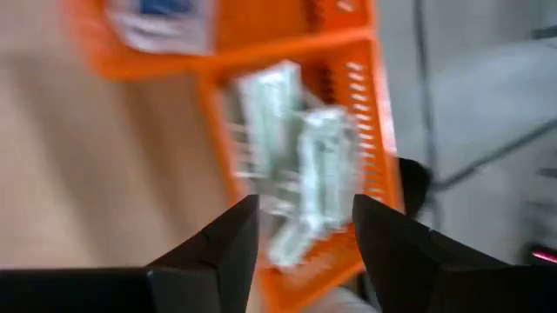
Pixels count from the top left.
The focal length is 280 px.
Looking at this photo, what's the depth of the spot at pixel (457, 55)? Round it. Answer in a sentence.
The spot at pixel (457, 55) sits about 1.7 m away.
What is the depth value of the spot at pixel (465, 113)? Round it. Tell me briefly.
Somewhere near 1.8 m.
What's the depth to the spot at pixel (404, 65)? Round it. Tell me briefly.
1.5 m.
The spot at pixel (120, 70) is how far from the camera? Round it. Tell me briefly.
0.1 m.
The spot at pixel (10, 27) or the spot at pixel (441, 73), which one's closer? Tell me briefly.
The spot at pixel (10, 27), I think.
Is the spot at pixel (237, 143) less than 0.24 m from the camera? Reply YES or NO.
YES
